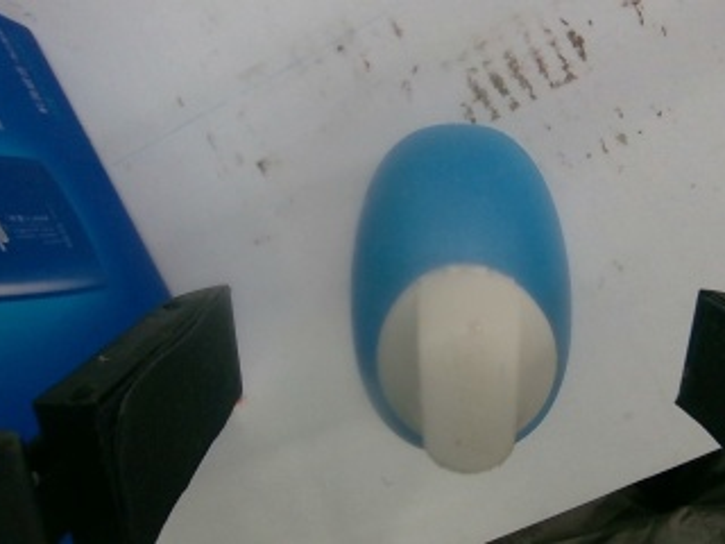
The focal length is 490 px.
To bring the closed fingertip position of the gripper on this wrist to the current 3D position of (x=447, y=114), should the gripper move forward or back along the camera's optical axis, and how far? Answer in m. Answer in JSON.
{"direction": "forward", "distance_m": 0.150}

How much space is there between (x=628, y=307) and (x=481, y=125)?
0.423 feet

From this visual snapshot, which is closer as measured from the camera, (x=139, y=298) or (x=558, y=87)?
(x=558, y=87)

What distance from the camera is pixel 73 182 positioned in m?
0.263

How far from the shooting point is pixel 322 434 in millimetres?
296

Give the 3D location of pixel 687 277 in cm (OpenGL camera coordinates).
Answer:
(17.9, -0.3, -25.3)

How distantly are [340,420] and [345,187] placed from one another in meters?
0.136

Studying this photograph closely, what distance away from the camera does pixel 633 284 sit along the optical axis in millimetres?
258

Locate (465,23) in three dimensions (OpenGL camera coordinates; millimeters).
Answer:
(55, 131, -254)

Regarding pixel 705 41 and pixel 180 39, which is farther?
pixel 180 39

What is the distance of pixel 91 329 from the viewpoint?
232mm

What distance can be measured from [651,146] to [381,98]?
0.480 feet

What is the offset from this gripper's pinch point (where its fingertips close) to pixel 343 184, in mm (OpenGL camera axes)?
(-30, 56, -163)

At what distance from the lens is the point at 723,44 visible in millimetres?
236

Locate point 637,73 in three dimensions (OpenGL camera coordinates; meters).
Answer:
(0.144, 0.104, -0.244)

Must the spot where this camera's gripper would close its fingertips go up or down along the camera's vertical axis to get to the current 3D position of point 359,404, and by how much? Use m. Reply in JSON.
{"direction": "down", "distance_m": 0.070}

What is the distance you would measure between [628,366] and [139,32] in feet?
1.082

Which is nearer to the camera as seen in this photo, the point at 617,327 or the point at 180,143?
the point at 617,327

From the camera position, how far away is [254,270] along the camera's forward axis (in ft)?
0.948

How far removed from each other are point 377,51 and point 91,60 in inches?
6.31

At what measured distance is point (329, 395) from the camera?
292 mm

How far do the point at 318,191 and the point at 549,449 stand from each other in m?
0.200

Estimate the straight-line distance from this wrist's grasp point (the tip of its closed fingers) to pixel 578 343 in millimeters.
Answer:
188

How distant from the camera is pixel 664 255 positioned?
254 millimetres

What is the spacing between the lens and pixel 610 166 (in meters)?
0.252
